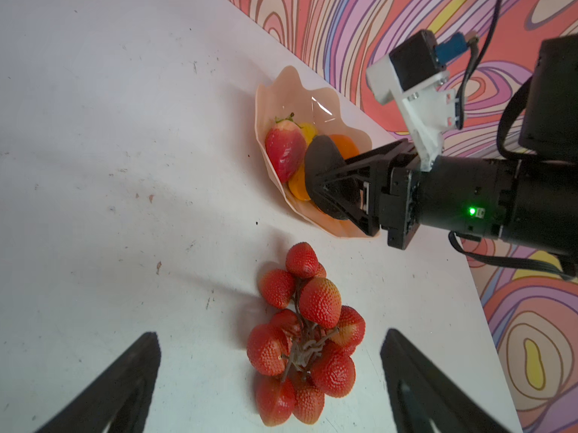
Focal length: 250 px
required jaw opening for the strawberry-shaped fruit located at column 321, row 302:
3.7 cm
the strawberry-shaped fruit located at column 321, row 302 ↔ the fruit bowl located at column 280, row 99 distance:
27.0 cm
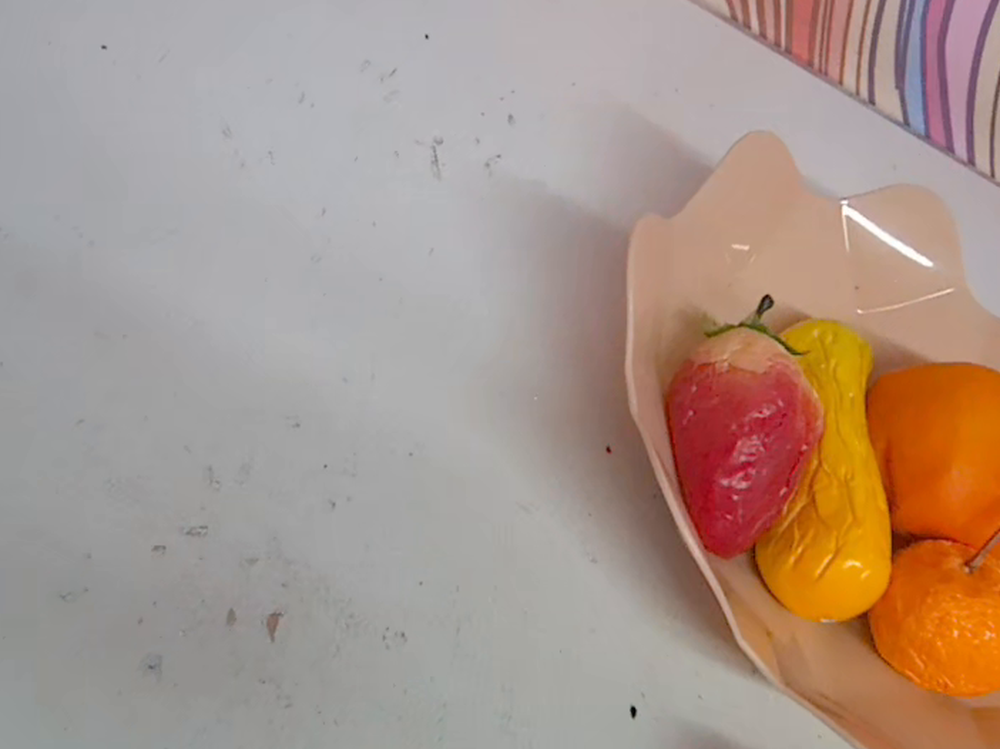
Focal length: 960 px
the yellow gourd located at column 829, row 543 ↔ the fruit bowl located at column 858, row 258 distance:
14.4 cm
